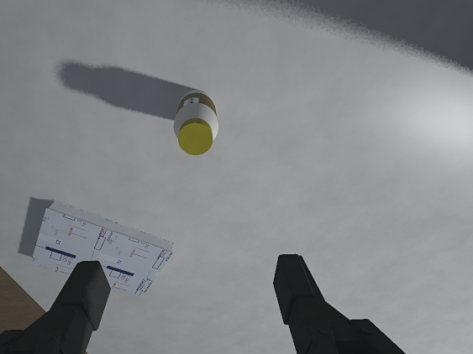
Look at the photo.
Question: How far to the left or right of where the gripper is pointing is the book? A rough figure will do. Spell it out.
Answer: Left: fifteen centimetres

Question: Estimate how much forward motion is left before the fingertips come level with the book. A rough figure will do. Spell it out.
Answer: Eighteen centimetres

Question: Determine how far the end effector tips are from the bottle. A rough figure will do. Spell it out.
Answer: Twelve centimetres

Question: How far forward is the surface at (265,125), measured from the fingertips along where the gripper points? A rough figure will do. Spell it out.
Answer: Twenty-one centimetres

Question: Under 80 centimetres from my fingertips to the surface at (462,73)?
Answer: Yep

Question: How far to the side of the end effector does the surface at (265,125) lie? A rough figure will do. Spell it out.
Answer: Right: eight centimetres

